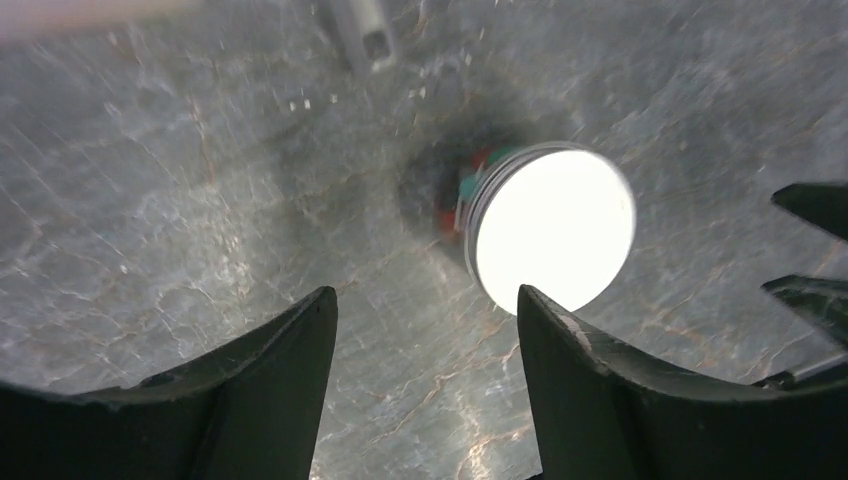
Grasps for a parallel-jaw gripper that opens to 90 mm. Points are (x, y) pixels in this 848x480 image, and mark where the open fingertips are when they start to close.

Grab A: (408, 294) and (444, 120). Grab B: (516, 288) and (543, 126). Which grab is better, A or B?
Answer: B

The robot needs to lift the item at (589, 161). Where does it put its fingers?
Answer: [[525, 130], [529, 297]]

